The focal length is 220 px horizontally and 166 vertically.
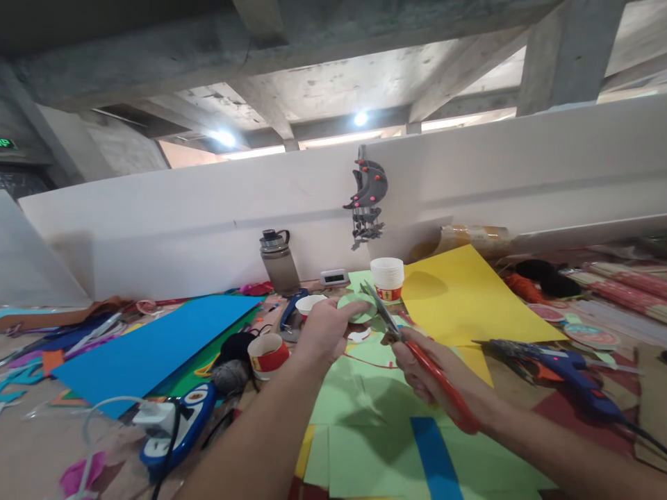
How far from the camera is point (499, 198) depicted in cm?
58.4

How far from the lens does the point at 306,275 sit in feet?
2.286

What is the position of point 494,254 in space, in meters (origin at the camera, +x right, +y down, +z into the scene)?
(0.431, 0.015, 0.616)

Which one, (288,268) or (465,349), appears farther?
(288,268)

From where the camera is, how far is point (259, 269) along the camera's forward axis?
66.0 centimetres

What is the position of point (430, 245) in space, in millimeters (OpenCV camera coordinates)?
(282, -17, 658)

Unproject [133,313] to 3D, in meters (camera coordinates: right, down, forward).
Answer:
(-0.591, 0.250, 0.620)

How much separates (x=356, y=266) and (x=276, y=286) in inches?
10.15

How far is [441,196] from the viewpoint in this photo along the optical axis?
0.561m

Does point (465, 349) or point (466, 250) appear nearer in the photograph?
point (465, 349)

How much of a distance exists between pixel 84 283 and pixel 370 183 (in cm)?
96.5

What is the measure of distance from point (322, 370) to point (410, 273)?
39.0cm

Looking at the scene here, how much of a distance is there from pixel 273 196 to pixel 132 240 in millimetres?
469

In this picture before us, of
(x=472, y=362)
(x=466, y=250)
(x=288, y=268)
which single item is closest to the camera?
(x=472, y=362)

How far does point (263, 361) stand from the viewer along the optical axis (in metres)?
0.341

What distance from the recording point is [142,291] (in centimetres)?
68.0

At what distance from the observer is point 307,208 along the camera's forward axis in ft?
2.029

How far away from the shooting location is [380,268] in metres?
0.494

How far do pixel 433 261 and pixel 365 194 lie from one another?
0.263 m

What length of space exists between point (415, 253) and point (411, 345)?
1.547 ft

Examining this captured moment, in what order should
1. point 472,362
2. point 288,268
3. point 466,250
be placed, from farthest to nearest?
1. point 288,268
2. point 466,250
3. point 472,362

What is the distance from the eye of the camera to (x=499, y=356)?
355mm
